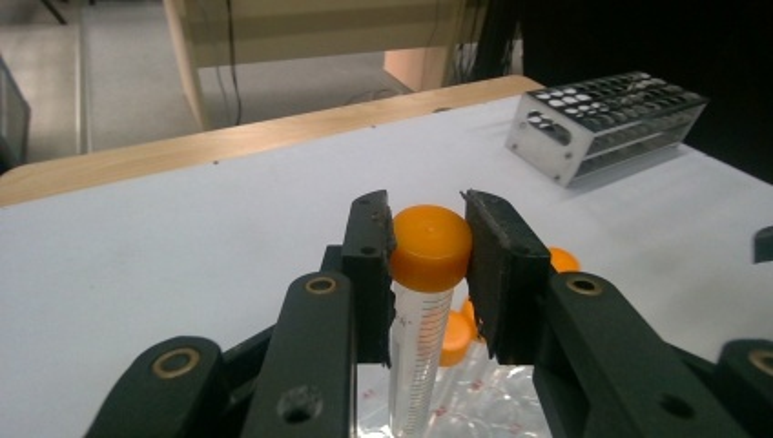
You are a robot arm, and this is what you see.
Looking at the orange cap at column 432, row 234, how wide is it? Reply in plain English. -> My estimate is 0.7 inches.
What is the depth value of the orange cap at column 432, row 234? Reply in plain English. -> Looks like 3.8 inches.
